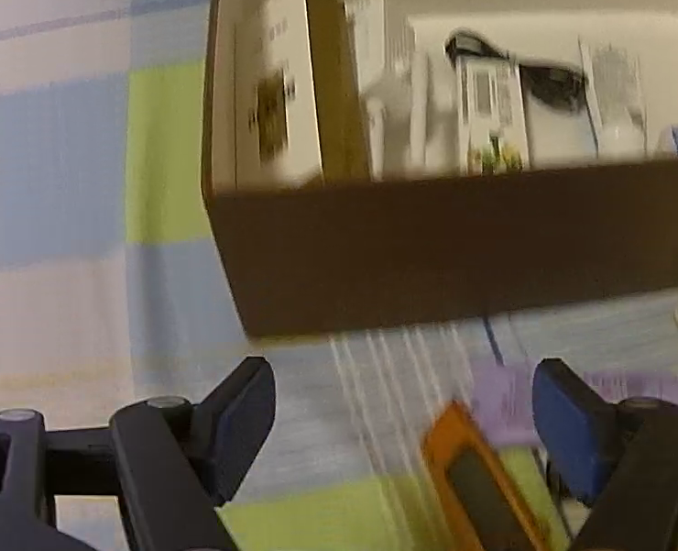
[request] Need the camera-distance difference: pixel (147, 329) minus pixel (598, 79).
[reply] -7.5cm
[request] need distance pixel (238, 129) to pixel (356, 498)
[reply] 19.5cm
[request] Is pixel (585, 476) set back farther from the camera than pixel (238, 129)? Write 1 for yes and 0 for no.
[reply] 0
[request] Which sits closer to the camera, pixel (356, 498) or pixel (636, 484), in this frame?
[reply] pixel (636, 484)
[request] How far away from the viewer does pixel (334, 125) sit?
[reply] 32.3cm
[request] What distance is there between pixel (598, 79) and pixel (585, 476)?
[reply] 37.1cm
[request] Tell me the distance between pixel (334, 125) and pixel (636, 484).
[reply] 26.8cm
